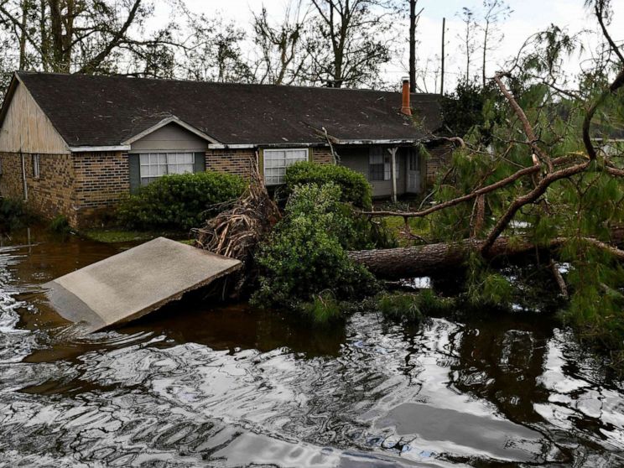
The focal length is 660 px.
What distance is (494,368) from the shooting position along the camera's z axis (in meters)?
6.76

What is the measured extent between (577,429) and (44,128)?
1593 cm

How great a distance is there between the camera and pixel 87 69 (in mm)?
25995

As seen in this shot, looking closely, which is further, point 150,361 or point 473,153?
point 473,153

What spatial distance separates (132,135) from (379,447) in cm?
1309

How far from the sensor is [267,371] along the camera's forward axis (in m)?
6.80

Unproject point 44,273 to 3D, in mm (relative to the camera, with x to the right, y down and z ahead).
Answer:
(-4557, 667, 11556)

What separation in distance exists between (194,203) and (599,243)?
437 inches

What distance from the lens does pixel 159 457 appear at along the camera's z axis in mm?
4946

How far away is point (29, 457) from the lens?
194 inches

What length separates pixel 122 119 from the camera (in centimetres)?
1765

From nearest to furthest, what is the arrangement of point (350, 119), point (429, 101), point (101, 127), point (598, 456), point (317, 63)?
point (598, 456) < point (101, 127) < point (350, 119) < point (429, 101) < point (317, 63)

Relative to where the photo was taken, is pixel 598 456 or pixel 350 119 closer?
pixel 598 456

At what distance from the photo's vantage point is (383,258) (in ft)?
32.4

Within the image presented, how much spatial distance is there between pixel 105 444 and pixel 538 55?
559cm

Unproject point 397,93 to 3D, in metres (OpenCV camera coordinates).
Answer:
(3.55, -5.79, 27.05)

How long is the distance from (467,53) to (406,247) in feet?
92.8

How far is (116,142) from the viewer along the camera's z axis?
16308 mm

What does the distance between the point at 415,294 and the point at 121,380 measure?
4.07 metres

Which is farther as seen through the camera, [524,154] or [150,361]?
[524,154]

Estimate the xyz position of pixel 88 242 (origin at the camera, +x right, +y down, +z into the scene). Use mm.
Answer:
(-4914, 194, 14839)

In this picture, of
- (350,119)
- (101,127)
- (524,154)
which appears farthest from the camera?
(350,119)

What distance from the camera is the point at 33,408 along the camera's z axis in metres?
5.81
